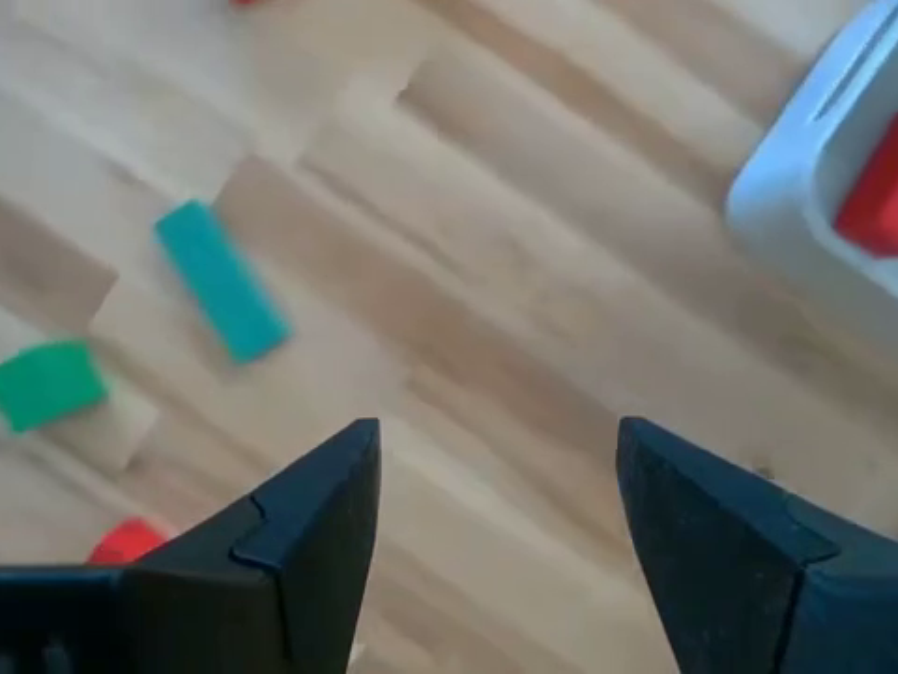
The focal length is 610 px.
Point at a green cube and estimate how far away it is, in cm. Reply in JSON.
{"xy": [45, 380], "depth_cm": 25.8}
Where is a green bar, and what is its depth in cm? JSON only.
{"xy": [223, 281], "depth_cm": 27.1}
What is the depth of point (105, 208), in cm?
28.0
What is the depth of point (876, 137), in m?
0.28
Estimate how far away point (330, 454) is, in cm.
8.9
